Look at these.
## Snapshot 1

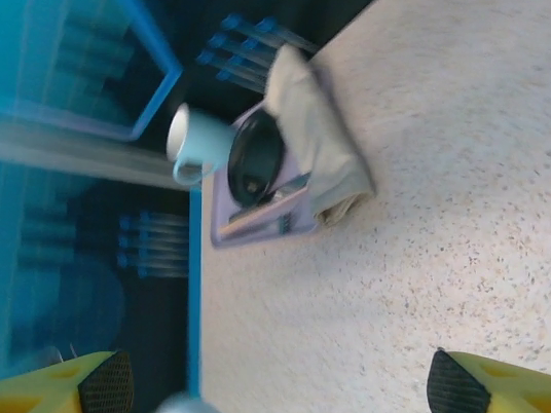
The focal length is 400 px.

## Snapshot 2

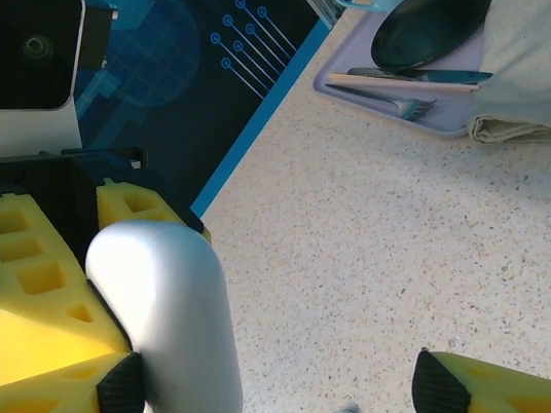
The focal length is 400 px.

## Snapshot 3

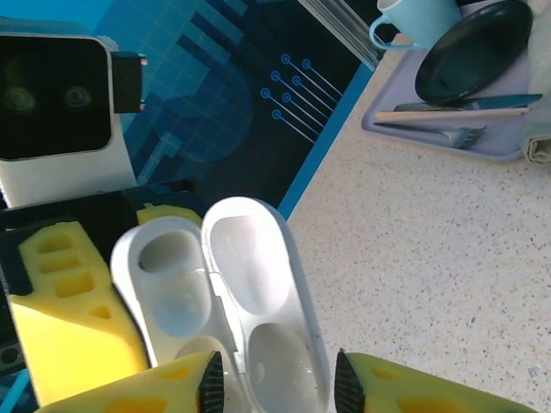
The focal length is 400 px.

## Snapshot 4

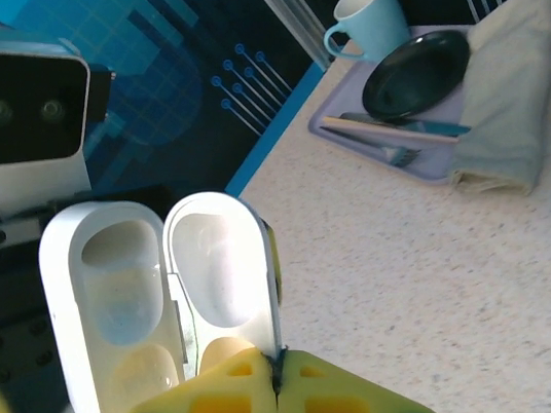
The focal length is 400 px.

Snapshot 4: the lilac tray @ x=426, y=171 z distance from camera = 46 centimetres
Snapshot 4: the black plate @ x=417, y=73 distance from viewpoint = 56 centimetres
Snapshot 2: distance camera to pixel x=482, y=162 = 38 centimetres
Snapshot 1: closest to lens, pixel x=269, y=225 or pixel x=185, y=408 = Pixel x=185, y=408
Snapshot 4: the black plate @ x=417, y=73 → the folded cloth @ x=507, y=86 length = 15 centimetres
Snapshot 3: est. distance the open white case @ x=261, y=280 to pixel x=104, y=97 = 9 centimetres
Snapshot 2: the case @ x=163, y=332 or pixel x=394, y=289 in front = The case @ x=163, y=332
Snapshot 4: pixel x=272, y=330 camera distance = 8 centimetres
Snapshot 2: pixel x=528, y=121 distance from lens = 33 centimetres
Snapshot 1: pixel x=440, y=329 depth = 34 centimetres
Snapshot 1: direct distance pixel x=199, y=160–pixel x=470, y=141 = 45 centimetres
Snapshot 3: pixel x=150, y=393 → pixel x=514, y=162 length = 43 centimetres
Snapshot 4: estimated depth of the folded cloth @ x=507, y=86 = 42 centimetres
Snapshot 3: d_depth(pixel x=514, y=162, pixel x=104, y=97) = 26 centimetres
